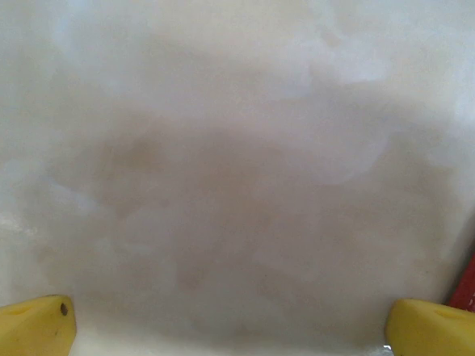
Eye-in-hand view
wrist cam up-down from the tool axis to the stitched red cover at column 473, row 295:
0.9 centimeters up.
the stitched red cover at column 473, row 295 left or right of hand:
Right.
